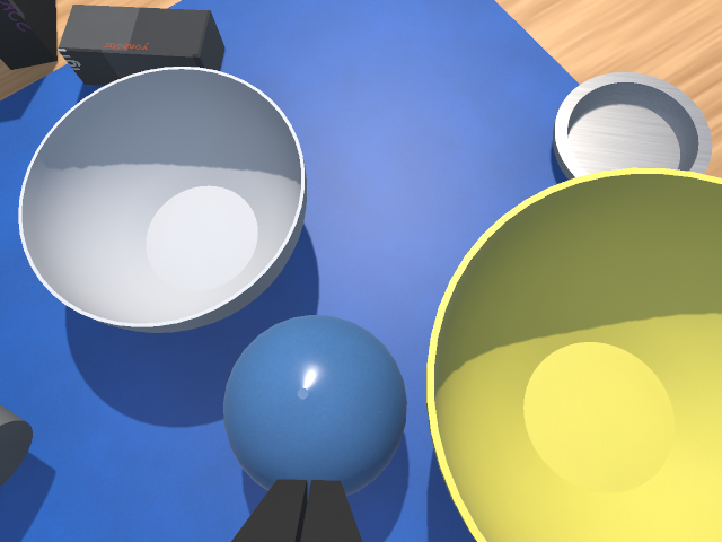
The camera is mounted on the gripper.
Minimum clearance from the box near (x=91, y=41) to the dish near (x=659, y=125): 145 millimeters
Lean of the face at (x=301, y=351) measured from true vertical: 67°
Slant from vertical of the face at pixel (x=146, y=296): 45°
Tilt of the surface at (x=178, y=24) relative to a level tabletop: 0°
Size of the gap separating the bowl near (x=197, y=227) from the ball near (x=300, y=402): 11 millimeters
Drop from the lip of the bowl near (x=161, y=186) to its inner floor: 43 millimeters
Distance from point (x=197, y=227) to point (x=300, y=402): 107 millimeters
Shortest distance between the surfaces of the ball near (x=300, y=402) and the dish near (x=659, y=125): 101 millimeters
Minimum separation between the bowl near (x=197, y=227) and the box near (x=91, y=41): 25 millimeters
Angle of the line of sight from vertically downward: 20°
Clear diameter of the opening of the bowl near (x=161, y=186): 93 millimeters
